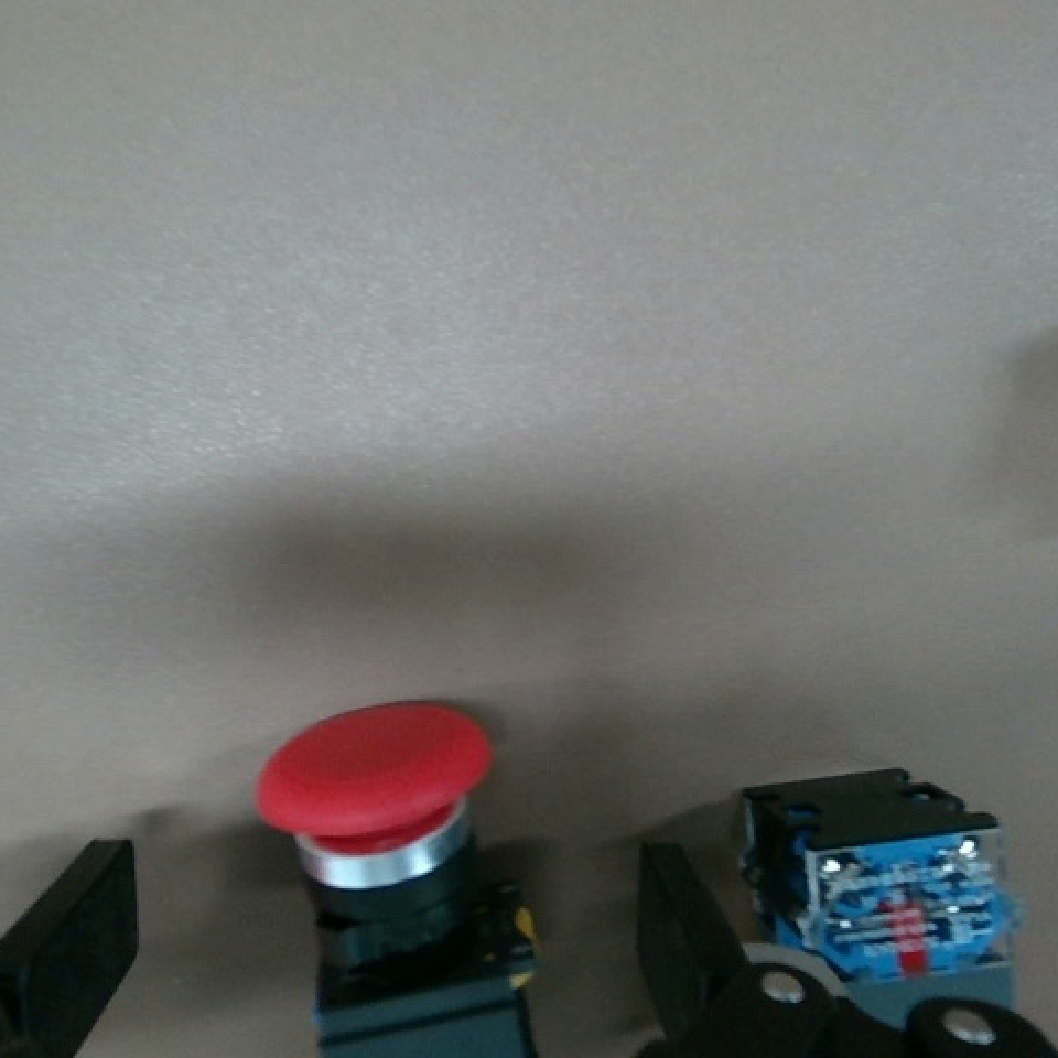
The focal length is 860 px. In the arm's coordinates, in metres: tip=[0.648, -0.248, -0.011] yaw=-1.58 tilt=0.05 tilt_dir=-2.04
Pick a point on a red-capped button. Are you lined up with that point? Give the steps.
Red-capped button: pixel (375, 783)
Going straight down, the gripper lands at: (389, 861)
Error right in the picture ≈ -0.001 m
Error up in the picture ≈ 0.024 m
Picture right, in the arm's axes = (cos(yaw), sin(yaw)) = (cos(-1.58), sin(-1.58)) = (-0.009, -1.000)
Picture up, in the arm's axes = (-sin(yaw), cos(yaw)) = (1.000, -0.009)
Move = error right · picture right + error up · picture up = -0.001 · (-0.009, -1.000) + 0.024 · (1.000, -0.009) = (0.024, 0.001) m
Target = tip + move = (0.648, -0.248) + (0.024, 0.001) = (0.672, -0.247) m
Length of the move = √(0.024² + 0.001²) = 0.024 m
Lined up (within 0.02 m)? 0.024 ≥ 0.02, so no
